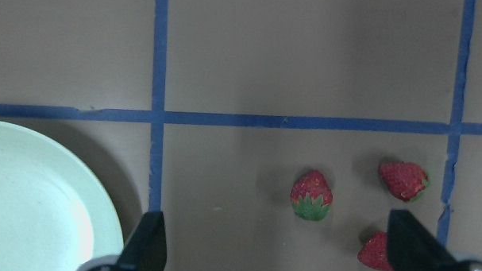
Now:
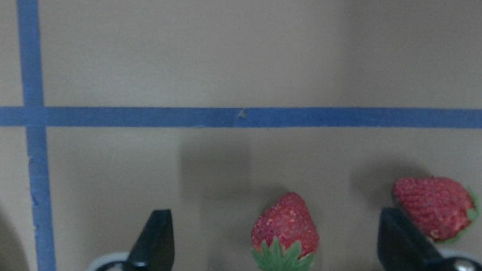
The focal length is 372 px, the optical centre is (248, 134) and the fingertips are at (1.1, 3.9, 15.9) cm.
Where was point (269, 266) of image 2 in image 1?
[303, 211]
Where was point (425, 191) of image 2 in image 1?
[398, 169]
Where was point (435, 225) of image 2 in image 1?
[403, 189]
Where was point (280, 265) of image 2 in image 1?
[310, 210]
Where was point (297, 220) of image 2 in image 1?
[320, 184]
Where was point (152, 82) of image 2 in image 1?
[231, 97]
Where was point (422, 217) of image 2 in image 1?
[396, 184]
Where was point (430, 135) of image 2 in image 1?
[402, 137]
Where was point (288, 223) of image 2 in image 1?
[314, 185]
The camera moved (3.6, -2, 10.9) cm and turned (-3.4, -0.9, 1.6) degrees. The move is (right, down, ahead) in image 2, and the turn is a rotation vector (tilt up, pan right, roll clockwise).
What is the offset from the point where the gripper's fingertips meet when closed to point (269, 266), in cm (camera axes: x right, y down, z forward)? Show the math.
Same point in image 1: (303, 211)
Lens distortion: small
Without the rotation = (303, 211) rotated by (3.4, 0.9, -1.6) degrees = (310, 187)
Shift in y = 187 - 266 = -79 px
Pixels from centre = 187 - 134 = 53 px
Depth = (focal length * move down - pixels from centre * move ahead) / shift = (372 * (-2) - 53 * 10.9) / (-79) = (-744 - 577.7) / (-79) = -1321.7 / (-79) = 16.7 cm
Right of the camera = (x - centre x) * depth / focal length = (269 - 248) * 16.7 / 372 = 0.9 cm
Down from the camera = (y - centre y) * depth / focal length = (266 - 134) * 16.7 / 372 = 5.9 cm
Offset = (right, down, depth) - fingertips = (0.9, 5.9, 16.7) - (1.1, 3.9, 15.9) = (-0.2, 2.0, 0.8) cm
Is that point where the fingertips would close? no
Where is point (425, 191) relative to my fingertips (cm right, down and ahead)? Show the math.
Same point in image 1: (398, 169)
Lens distortion: small
Without the rotation = (398, 169) rotated by (3.4, 0.9, -1.6) degrees = (405, 143)
Shift in y = 143 - 191 = -48 px
Pixels from centre = 143 - 134 = 9 px
Depth = (focal length * move down - pixels from centre * move ahead) / shift = (372 * (-2) - 9 * 10.9) / (-48) = (-744 - 98.1) / (-48) = -842.1 / (-48) = 17.5 cm
Right of the camera = (x - centre x) * depth / focal length = (425 - 248) * 17.5 / 372 = 8.3 cm
Down from the camera = (y - centre y) * depth / focal length = (191 - 134) * 17.5 / 372 = 2.7 cm
Offset = (right, down, depth) - fingertips = (8.3, 2.7, 17.5) - (1.1, 3.9, 15.9) = (7.2, -1.2, 1.6) cm
Is that point where the fingertips would close? no
